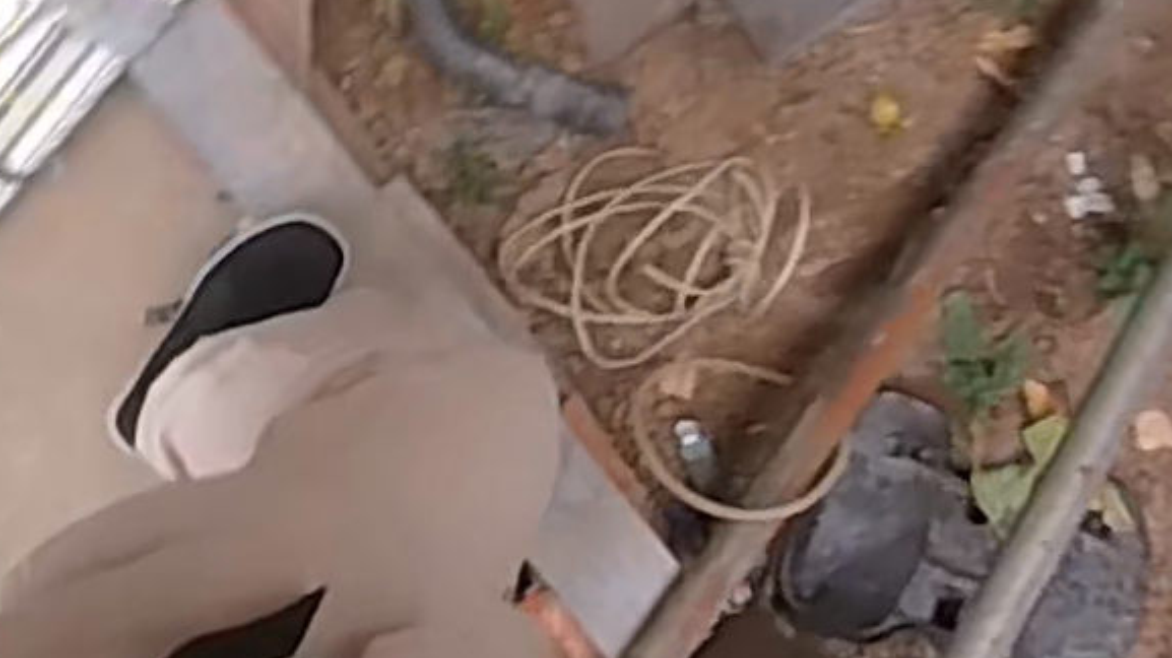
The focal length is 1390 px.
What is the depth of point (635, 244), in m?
1.159
